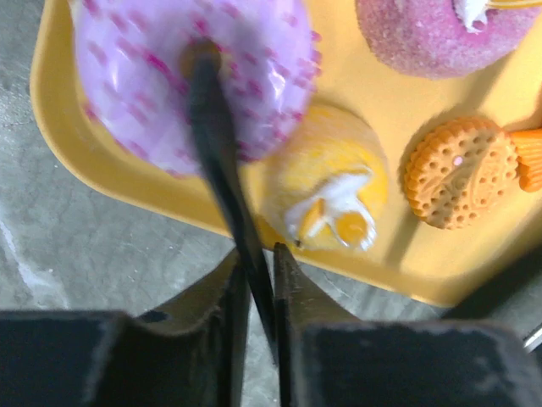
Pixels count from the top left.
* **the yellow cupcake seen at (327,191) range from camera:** 12.1 cm.
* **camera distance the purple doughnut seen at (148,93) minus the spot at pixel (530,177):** -5.9 cm.
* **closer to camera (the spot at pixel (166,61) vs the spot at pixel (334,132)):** The spot at pixel (166,61).
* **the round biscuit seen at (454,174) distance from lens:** 14.6 cm.
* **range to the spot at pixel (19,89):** 12.7 cm.
